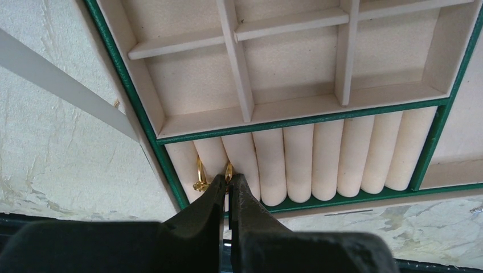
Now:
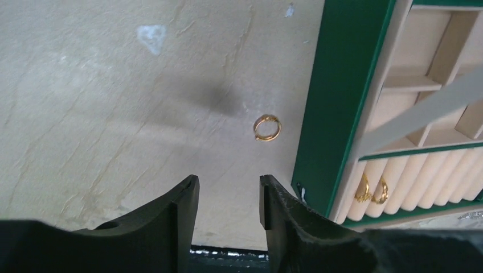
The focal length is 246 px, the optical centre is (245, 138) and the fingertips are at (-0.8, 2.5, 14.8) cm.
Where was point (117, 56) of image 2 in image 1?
out of view
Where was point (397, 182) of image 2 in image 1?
[256, 167]
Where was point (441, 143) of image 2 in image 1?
[285, 115]
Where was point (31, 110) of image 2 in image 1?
out of view
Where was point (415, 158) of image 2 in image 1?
[262, 136]
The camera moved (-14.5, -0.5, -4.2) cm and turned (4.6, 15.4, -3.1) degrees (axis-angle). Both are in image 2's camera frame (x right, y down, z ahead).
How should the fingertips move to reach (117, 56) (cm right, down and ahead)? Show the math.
In image 1: out of view, so can't triangulate
Depth by eye ≈ 14.4 cm
Right of the camera = (x - centre x) * depth / focal length = (117 - 245) * 14.4 / 246 = -7.5 cm
Down from the camera = (y - centre y) * depth / focal length = (56 - 138) * 14.4 / 246 = -4.8 cm
Offset = (right, down, depth) - fingertips = (-7.5, -4.8, 14.4) - (-0.8, 2.5, 14.8) = (-6.7, -7.3, -0.4) cm
Is that point where the fingertips would close? no
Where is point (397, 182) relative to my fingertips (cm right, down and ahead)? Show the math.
In image 1: (256, 167)
Lens distortion: small
Without the rotation = (256, 167) rotated by (-4.6, -15.4, 3.1) degrees = (186, 187)
Parallax in x = 186 - 397 = -211 px
Pixels from centre = 186 - 245 = -59 px
Depth = (focal length * move right - pixels from centre * move ahead) / parallax = (246 * (-14.5) - (-59) * (-4.2)) / (-211) = (-3567 - 247.8) / (-211) = -3814.8 / (-211) = 18.1 cm
Right of the camera = (x - centre x) * depth / focal length = (397 - 245) * 18.1 / 246 = 11.2 cm
Down from the camera = (y - centre y) * depth / focal length = (182 - 138) * 18.1 / 246 = 3.2 cm
Offset = (right, down, depth) - fingertips = (11.2, 3.2, 18.1) - (-0.8, 2.5, 14.8) = (12.0, 0.7, 3.3) cm
Is that point where the fingertips would close? no
